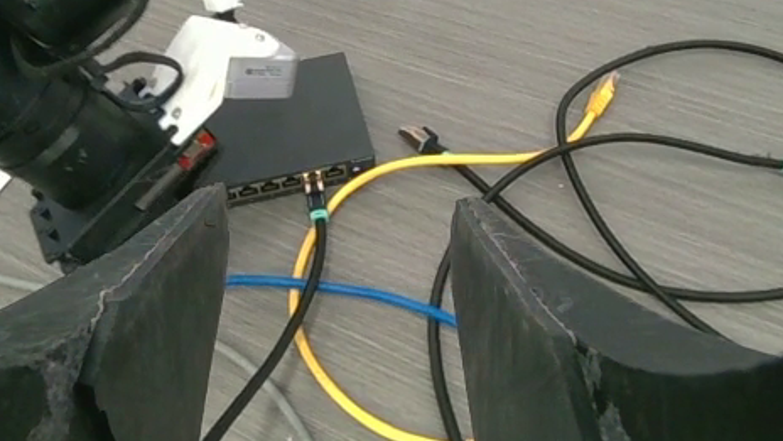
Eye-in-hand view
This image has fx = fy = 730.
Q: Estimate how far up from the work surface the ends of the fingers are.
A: roughly 281 mm
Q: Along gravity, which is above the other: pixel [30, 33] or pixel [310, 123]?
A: pixel [30, 33]
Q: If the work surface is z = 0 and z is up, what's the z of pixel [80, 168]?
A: roughly 147 mm
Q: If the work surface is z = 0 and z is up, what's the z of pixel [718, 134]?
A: roughly 0 mm
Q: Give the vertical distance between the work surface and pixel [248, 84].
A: roughly 150 mm
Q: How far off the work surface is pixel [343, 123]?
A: roughly 23 mm
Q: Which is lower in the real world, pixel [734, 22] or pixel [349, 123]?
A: pixel [734, 22]
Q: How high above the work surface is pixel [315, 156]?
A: roughly 23 mm
